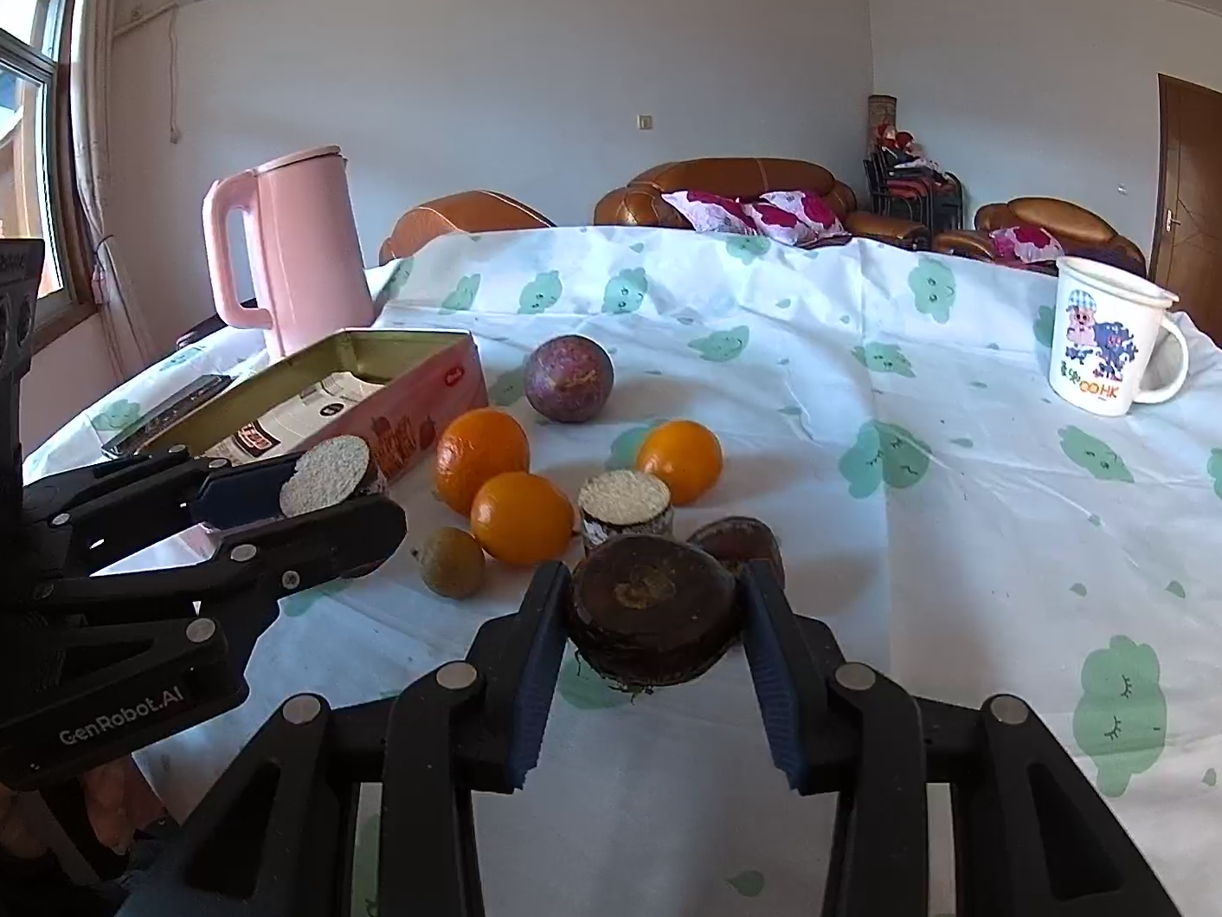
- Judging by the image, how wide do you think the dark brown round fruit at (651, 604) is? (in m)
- around 0.035m
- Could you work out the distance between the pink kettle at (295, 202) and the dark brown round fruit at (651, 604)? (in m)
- around 0.552m
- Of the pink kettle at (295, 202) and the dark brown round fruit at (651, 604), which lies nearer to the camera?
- the dark brown round fruit
